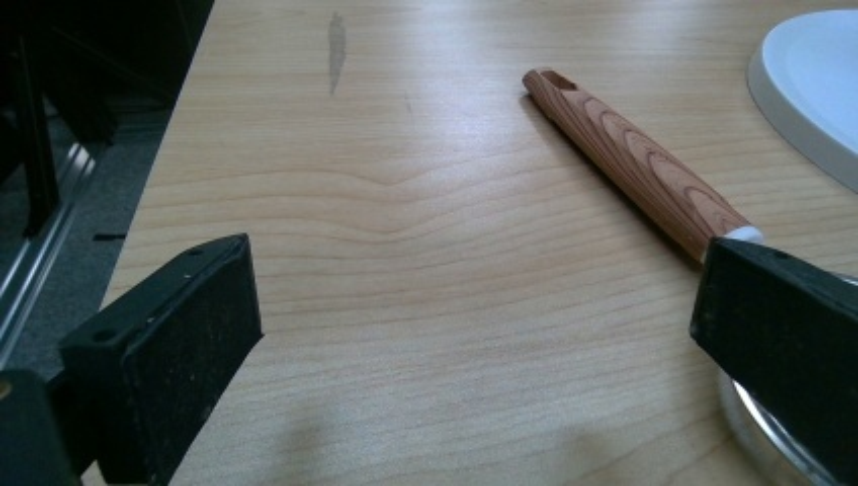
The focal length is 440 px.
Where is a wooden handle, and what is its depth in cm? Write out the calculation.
Location: (638, 160)
Edges: (610, 179), (648, 136)
Span in the image = sqrt((648 - 610)**2 + (179 - 136)**2) = 57 px
Actual span ~ 2.0 cm
Depth = focal length * actual span / span in the image = 440 * 2.0 / 57 = 15.4 cm
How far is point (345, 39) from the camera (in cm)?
24.3
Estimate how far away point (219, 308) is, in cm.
7.8
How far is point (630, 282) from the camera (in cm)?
14.3
